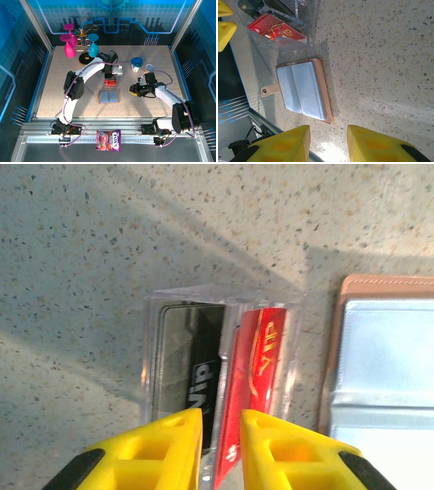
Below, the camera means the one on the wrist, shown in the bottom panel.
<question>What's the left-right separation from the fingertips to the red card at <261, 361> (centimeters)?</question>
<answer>Right: 2.1 centimeters.</answer>
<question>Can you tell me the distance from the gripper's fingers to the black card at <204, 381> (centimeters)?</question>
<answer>3.4 centimeters.</answer>
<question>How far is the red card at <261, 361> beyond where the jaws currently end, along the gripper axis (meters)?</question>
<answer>0.049 meters.</answer>
